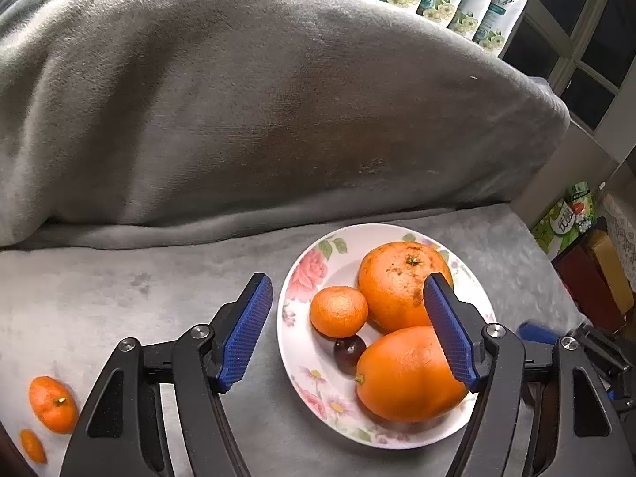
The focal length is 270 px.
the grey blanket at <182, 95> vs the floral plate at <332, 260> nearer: grey blanket
